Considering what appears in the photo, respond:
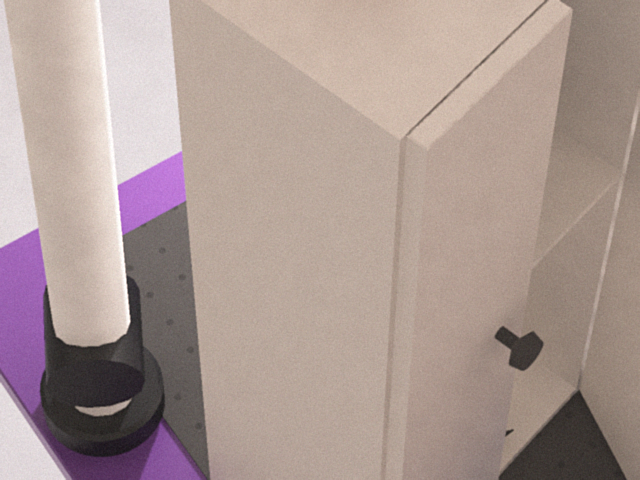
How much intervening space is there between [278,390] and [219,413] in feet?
0.402

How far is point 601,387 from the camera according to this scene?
1734 mm

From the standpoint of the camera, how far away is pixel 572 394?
1789 mm

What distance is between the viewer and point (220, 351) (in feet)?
5.053

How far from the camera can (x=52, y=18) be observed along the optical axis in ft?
4.329

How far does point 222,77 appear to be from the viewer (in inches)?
49.34

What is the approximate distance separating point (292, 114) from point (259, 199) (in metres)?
0.116

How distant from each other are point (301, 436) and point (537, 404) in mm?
302

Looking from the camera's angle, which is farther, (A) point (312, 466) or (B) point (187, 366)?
(B) point (187, 366)

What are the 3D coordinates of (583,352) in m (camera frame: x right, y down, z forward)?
(0.207, 0.088, 1.736)

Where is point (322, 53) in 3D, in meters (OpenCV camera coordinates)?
(0.001, -0.100, 1.190)

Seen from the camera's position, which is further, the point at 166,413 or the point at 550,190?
the point at 166,413

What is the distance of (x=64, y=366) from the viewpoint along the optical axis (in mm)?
1646

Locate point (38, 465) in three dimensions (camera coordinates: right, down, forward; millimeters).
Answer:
(-336, 269, 2636)

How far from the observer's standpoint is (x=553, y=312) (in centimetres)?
172.6

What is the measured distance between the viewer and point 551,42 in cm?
121.2

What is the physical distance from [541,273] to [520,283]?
0.267 meters

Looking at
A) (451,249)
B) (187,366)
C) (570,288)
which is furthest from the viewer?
(187,366)

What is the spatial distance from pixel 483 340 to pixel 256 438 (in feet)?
0.779

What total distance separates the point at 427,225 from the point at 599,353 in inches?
20.45

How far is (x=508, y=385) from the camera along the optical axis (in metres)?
1.557

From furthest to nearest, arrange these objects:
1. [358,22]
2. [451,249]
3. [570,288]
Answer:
[570,288]
[451,249]
[358,22]

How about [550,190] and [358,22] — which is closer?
[358,22]
